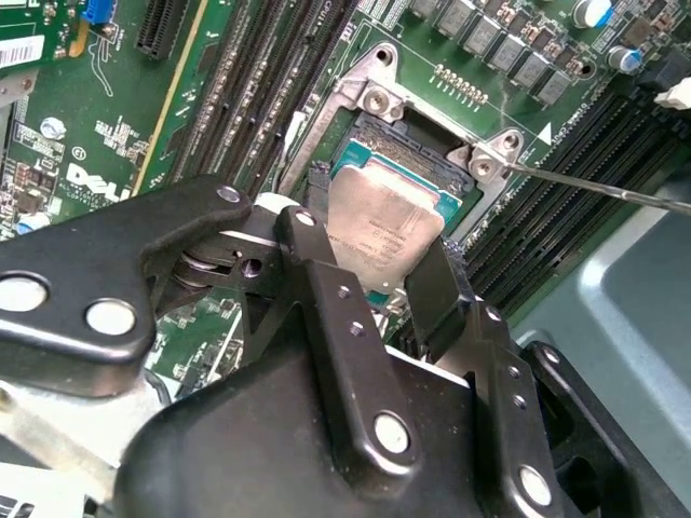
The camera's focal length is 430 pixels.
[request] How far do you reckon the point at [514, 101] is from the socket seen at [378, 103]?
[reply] approximately 4.9 centimetres
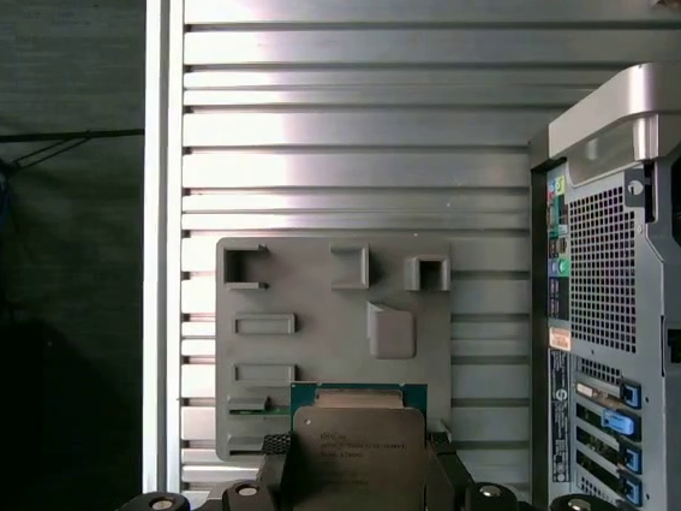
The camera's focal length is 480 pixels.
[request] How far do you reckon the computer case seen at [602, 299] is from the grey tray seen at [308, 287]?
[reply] approximately 24.0 centimetres
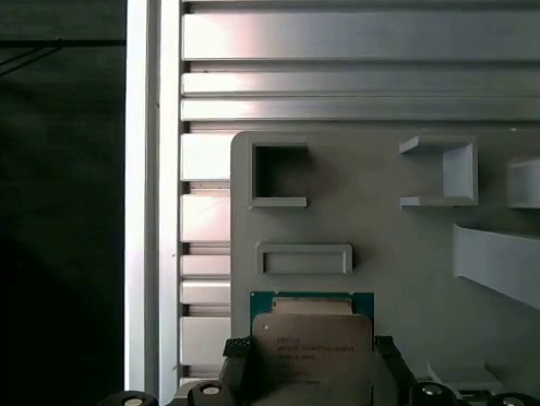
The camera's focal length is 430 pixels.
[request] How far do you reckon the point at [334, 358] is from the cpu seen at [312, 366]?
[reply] approximately 0.8 centimetres
